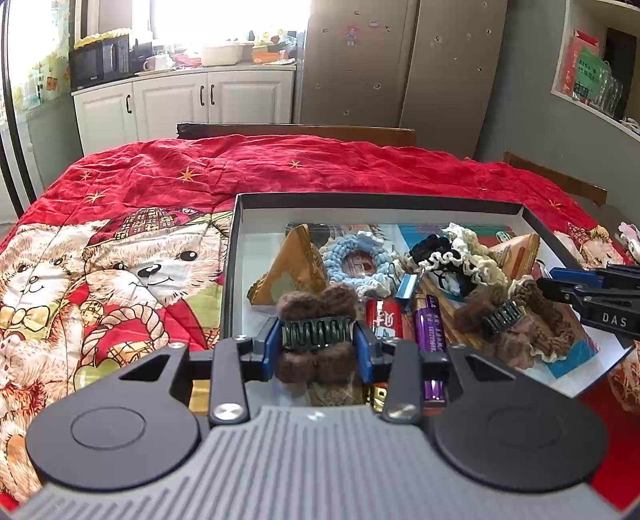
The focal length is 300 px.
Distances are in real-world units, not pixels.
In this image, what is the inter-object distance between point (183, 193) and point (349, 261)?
20.1 centimetres

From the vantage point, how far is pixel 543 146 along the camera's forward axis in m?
0.935

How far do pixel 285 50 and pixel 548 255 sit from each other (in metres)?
1.636

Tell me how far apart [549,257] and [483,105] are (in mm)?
1296

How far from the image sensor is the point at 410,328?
18.4 centimetres

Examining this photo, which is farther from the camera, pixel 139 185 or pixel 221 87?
pixel 221 87

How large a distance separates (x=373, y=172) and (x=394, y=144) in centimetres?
19.5

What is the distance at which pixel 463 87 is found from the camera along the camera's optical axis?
1.103 metres

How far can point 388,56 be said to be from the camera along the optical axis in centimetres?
101.1

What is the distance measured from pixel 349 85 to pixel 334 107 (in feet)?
0.389

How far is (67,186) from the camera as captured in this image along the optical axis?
0.295 m

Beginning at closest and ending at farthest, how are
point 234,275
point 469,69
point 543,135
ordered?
point 234,275 → point 543,135 → point 469,69

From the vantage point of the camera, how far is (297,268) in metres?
0.170

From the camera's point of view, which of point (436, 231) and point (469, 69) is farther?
point (469, 69)

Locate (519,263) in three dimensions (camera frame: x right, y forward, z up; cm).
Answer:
(17.0, 20.8, -0.8)

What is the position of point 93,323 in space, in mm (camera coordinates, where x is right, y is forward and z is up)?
(-161, 166, -50)

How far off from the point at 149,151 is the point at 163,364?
399mm

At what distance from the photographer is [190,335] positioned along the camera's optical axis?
17.6 centimetres

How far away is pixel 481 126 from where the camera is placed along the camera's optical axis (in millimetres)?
1237

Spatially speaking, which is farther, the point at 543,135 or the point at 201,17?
the point at 201,17

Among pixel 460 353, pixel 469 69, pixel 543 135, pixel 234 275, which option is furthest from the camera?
pixel 469 69

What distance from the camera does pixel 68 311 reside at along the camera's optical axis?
0.168 metres

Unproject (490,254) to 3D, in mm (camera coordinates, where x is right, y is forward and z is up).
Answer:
(153, 231, 0)
